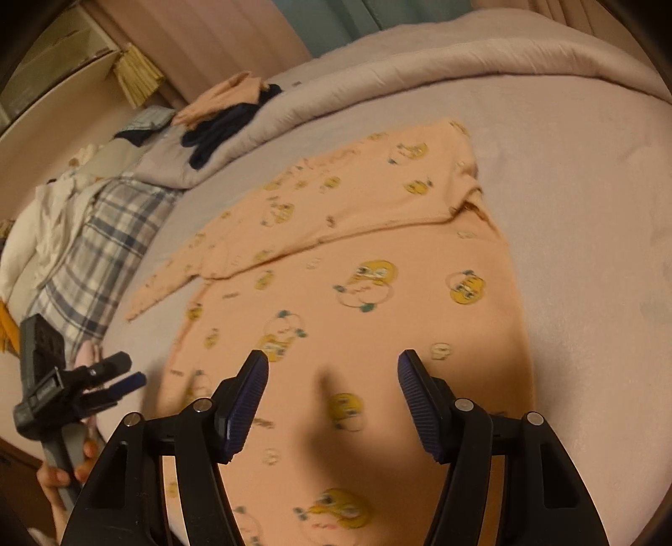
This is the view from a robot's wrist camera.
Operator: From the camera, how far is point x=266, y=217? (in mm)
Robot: I'd say 246 mm.
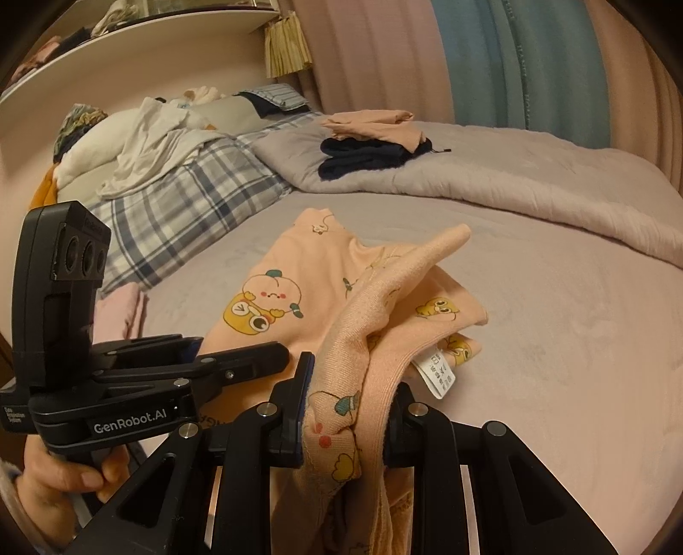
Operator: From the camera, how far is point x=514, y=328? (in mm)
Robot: I'd say 209 mm.
